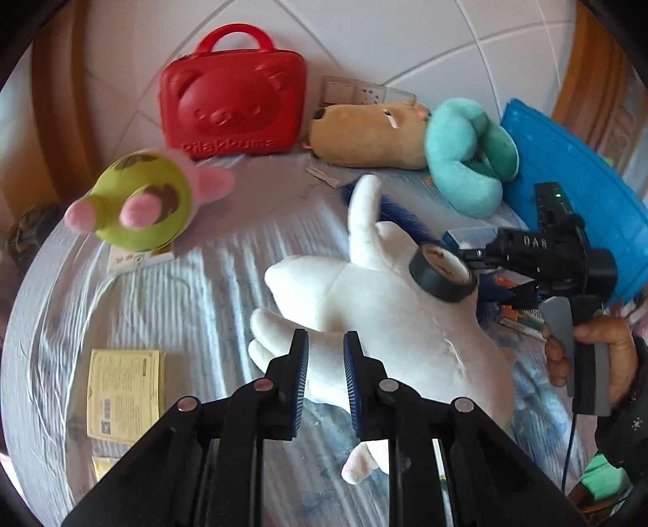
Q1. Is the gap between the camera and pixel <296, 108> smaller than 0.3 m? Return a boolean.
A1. false

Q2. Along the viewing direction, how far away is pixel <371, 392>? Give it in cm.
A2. about 7.6 cm

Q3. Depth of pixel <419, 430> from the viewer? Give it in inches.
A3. about 2.2 in

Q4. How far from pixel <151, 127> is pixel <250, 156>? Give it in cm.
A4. about 31.0 cm

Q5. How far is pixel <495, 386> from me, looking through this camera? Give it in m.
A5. about 0.121 m

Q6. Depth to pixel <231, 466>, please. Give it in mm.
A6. about 43 mm

